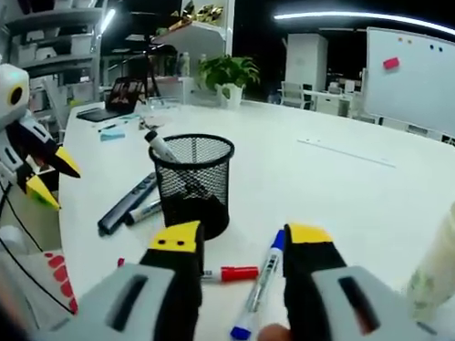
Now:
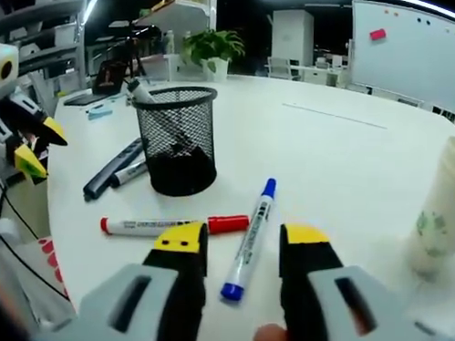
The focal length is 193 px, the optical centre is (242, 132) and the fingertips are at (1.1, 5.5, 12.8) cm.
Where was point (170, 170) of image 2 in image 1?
[183, 212]
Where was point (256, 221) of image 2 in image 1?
[265, 274]
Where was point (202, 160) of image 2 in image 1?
[217, 209]
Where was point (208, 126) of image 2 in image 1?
[224, 181]
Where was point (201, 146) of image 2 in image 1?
[216, 196]
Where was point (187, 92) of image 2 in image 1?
[203, 140]
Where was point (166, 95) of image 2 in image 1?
[183, 142]
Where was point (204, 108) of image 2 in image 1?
[221, 166]
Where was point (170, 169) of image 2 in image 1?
[183, 211]
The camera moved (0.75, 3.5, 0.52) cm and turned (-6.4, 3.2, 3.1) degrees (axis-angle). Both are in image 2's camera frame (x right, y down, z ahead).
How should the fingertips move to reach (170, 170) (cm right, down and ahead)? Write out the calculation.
In image 1: (183, 212)
Lens distortion: too large to triangulate
Depth by eye ≈ 17.3 cm
Right of the camera ≈ -7.0 cm
Down from the camera ≈ 3.7 cm
Offset = (right, down, depth) - fingertips = (-7.0, 3.7, 17.3) - (1.1, 5.5, 12.8) = (-8.1, -1.8, 4.5) cm
Between the fingers? no
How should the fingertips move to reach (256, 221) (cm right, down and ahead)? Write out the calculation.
In image 1: (265, 274)
Lens distortion: too large to triangulate
Depth by eye ≈ 14.1 cm
Right of the camera ≈ 1.1 cm
Down from the camera ≈ 7.0 cm
Offset = (right, down, depth) - fingertips = (1.1, 7.0, 14.1) - (1.1, 5.5, 12.8) = (0.0, 1.5, 1.3) cm
Between the fingers? maybe
